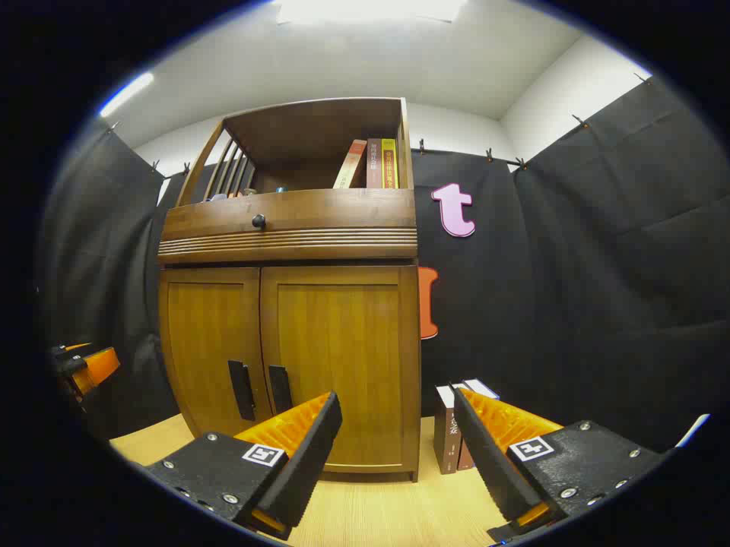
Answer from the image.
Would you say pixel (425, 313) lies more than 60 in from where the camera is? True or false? False
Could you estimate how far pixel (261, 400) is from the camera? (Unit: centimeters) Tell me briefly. The camera is separated from pixel (261, 400) by 38.6 cm.
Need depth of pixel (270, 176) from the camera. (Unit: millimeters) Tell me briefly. Seen from the camera, pixel (270, 176) lies at a depth of 915 mm.
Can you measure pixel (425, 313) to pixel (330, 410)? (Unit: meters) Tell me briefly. Pixel (330, 410) lies at a distance from pixel (425, 313) of about 0.835 m.
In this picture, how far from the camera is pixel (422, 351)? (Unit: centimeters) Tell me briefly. From the lens, pixel (422, 351) is about 88.9 cm away.
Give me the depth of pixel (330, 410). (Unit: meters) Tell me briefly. Pixel (330, 410) is at a depth of 0.123 m.
